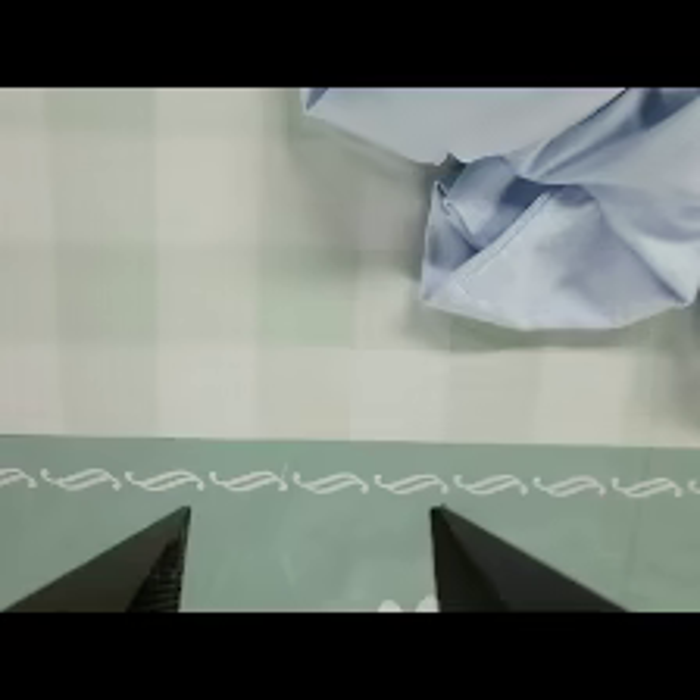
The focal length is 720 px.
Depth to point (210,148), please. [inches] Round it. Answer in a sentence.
Relative to the camera, point (210,148) sits at a depth of 11 inches.
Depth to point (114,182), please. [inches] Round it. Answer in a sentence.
Relative to the camera, point (114,182) sits at a depth of 11 inches.
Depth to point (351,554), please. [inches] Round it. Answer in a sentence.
Relative to the camera, point (351,554) sits at a depth of 13 inches.
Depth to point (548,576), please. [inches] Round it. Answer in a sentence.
Relative to the camera, point (548,576) sits at a depth of 6 inches.
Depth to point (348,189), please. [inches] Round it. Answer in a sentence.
Relative to the camera, point (348,189) sits at a depth of 12 inches.
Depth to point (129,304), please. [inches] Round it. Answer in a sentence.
Relative to the camera, point (129,304) sits at a depth of 12 inches.
